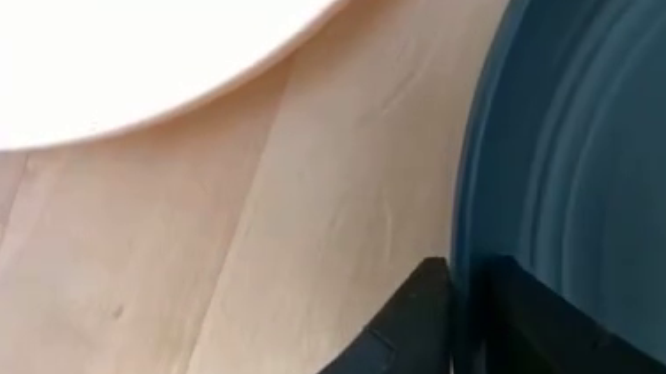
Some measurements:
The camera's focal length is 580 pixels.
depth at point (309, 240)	119 millimeters
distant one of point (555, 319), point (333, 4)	Point (333, 4)
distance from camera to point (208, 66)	109 millimeters
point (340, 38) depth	115 millimeters
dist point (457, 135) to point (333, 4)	35 millimeters
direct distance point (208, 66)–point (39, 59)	33 millimeters
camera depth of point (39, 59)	116 millimeters
